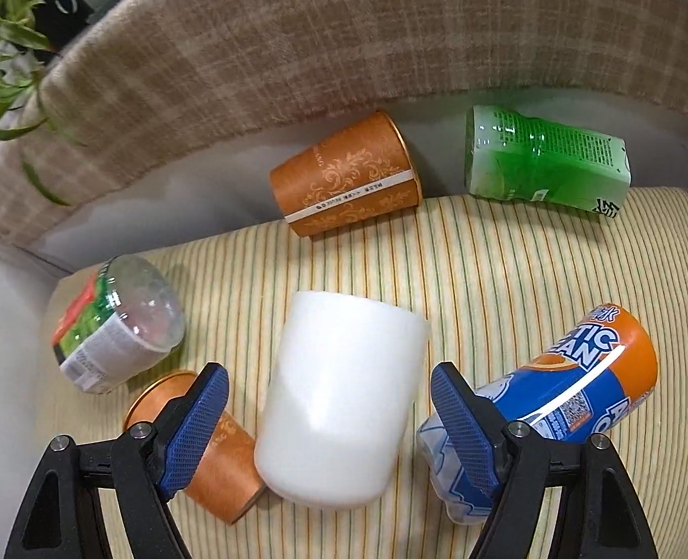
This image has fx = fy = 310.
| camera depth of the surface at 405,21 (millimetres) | 120 |
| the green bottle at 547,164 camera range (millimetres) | 150 |
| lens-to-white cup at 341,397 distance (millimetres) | 117 |
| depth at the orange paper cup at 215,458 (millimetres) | 134 |
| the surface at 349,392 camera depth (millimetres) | 118 |
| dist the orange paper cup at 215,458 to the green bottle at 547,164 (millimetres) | 251 |
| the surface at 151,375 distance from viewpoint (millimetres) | 218 |
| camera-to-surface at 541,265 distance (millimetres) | 178 |
